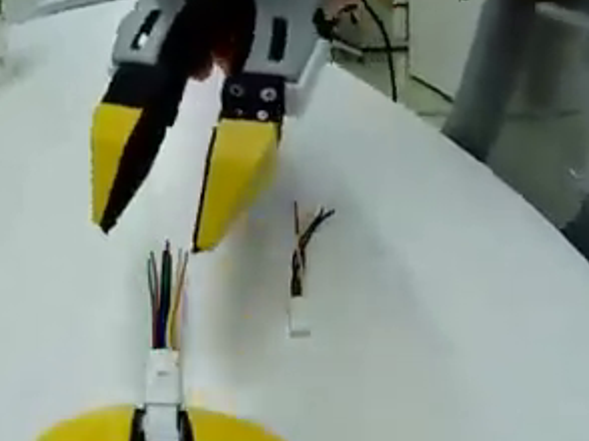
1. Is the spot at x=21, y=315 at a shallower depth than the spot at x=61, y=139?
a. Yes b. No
a. Yes
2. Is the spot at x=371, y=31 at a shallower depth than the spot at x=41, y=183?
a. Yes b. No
b. No
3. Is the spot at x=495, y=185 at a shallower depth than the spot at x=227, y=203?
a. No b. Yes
a. No
